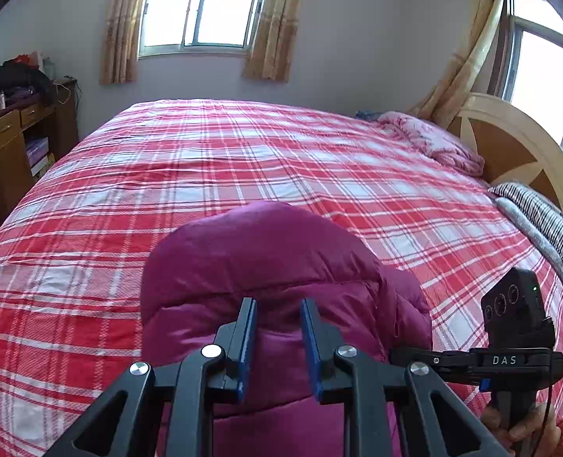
Subtracting the depth of point (75, 306) from that of point (325, 101) gives 184 cm.
Subtracting the depth of point (109, 171) from that of point (341, 168) gives 20 cm.
Subtracting the depth of point (100, 387) from that of point (380, 226) gives 28 cm.
